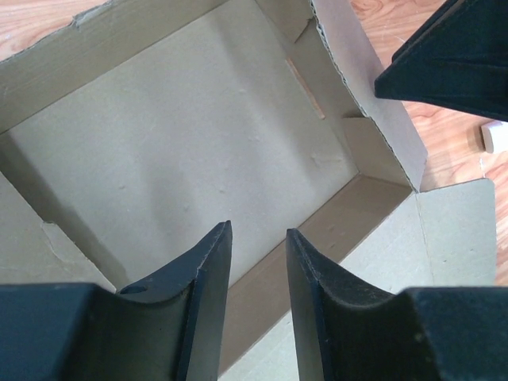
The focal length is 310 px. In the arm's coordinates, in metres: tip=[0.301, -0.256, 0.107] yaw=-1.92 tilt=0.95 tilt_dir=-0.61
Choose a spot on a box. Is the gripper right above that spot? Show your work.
Box: at (161, 119)
Spot straight below the gripper: (217, 220)
Gap right in the picture ≈ -0.043 m
Gap up in the picture ≈ 0.073 m
Picture right, in the arm's axes = (cos(yaw), sin(yaw)) = (cos(-1.92), sin(-1.92)) = (-0.342, -0.940)
Picture up, in the arm's axes = (-sin(yaw), cos(yaw)) = (0.940, -0.342)
Move = gap right × picture right + gap up × picture up = -0.043 × (-0.342, -0.940) + 0.073 × (0.940, -0.342) = (0.083, 0.015) m
Goal = tip + move = (0.301, -0.256) + (0.083, 0.015) = (0.384, -0.241) m
Length of the move = √(0.083² + 0.015²) = 0.084 m
Lined up (within 0.02 m)? 0.084 ≥ 0.02, so no
